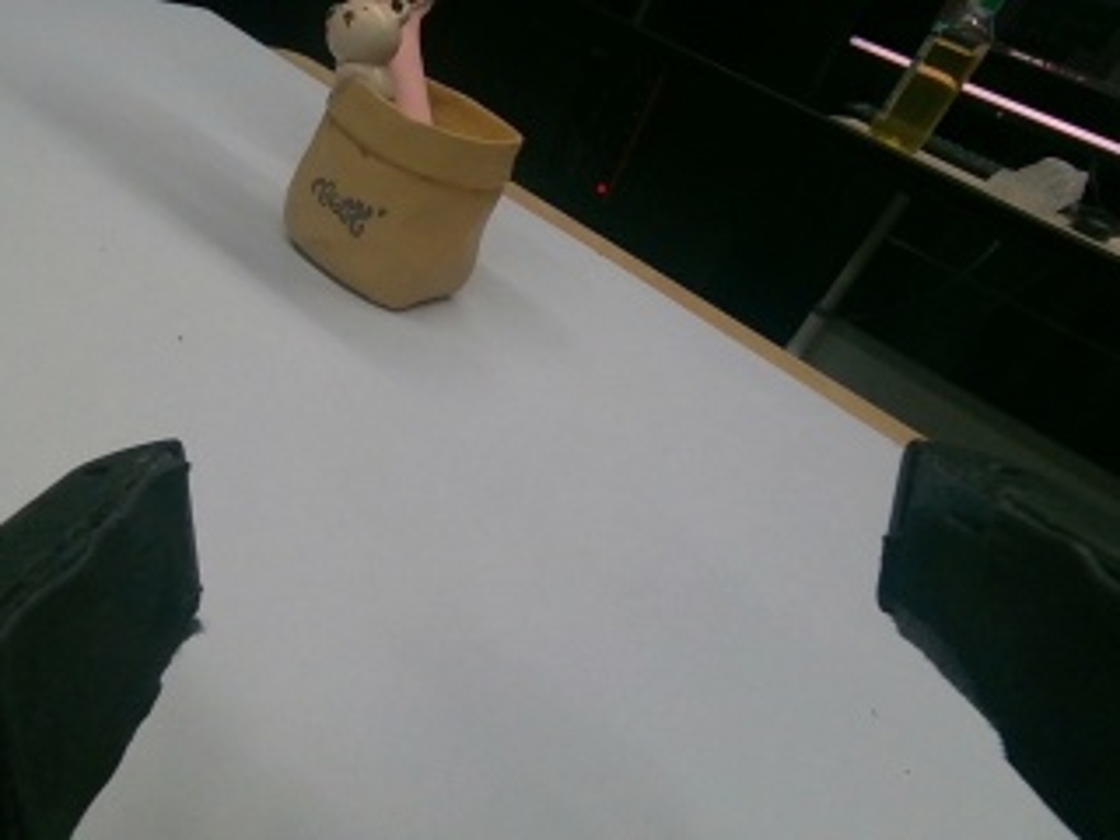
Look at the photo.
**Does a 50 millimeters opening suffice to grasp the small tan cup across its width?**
no

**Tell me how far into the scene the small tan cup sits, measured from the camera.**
It's roughly 289 millimeters from the lens.

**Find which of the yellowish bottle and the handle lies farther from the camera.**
My answer is the yellowish bottle.

